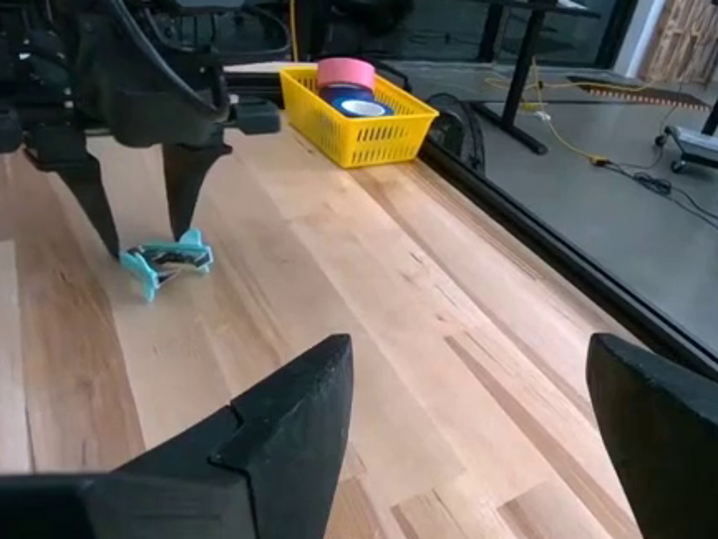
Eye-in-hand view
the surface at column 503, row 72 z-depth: 4.30 m
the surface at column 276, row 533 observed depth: 0.07 m
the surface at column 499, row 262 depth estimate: 0.43 m
